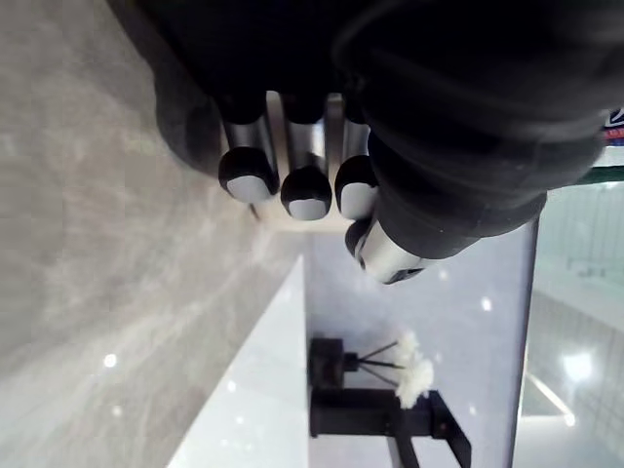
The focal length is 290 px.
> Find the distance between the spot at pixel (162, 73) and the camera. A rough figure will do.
Its depth is about 9cm.
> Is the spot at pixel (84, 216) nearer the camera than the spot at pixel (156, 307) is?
yes
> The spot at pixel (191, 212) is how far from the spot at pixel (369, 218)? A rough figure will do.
I'd say 7cm.
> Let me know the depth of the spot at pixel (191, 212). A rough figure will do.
The camera is 11cm from the spot at pixel (191, 212).
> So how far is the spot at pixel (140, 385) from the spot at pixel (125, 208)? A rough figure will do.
Estimated: 6cm.
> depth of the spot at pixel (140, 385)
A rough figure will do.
Depth: 10cm.
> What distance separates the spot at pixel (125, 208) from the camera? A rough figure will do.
About 8cm.
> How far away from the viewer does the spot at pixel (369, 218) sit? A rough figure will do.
11cm or so.
